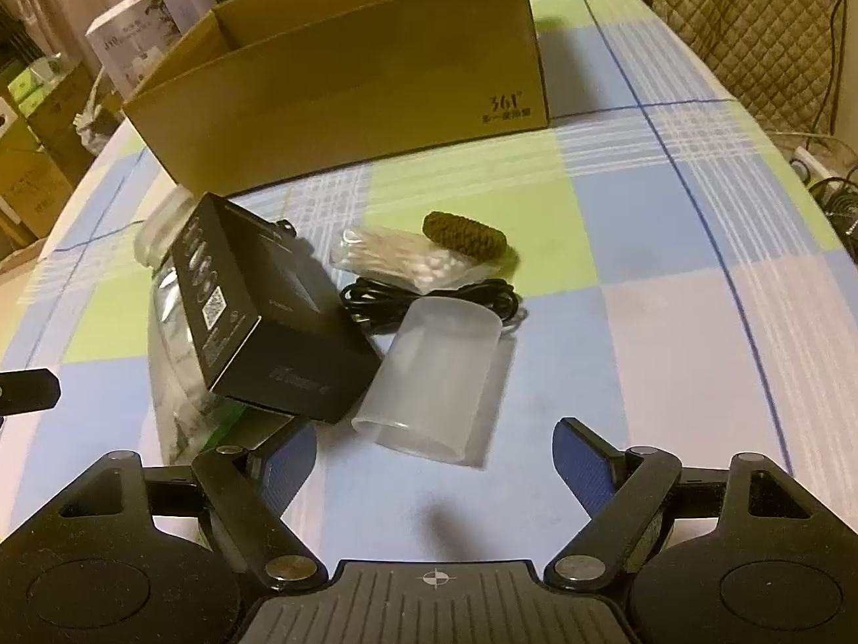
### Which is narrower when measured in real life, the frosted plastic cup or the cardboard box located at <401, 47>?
The frosted plastic cup

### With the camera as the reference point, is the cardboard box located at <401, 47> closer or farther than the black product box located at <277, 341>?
Farther

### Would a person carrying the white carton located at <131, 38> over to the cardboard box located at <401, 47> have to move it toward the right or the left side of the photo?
Right

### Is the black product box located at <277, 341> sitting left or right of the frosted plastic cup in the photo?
Left

